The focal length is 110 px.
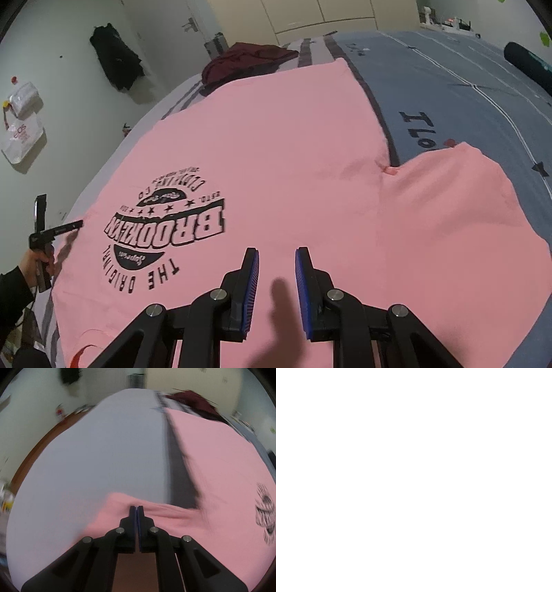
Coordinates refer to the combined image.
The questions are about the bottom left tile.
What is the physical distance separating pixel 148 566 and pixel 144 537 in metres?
0.057

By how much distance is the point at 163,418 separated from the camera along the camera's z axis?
0.309m

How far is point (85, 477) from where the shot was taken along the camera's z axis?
6.48 inches

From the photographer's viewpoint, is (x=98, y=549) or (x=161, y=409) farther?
(x=161, y=409)

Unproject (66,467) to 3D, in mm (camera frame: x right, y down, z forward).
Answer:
(-134, -25, 176)

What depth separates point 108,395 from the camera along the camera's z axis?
1.555 metres

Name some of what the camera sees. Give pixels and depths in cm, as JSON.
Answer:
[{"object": "bed", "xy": [86, 464], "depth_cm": 18.1}]

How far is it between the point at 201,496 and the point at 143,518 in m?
0.105

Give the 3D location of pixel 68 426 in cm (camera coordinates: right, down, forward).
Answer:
(-96.8, -78.5, 117.9)

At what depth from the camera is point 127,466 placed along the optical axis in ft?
0.589

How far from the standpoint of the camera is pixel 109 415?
0.313 m

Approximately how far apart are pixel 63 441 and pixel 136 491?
242mm

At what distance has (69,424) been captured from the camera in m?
1.222

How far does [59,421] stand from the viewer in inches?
45.43

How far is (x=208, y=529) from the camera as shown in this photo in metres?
0.121

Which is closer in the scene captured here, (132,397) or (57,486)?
(57,486)

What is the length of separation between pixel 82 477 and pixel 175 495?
0.153 m

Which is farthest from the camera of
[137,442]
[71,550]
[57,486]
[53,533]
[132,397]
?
[132,397]
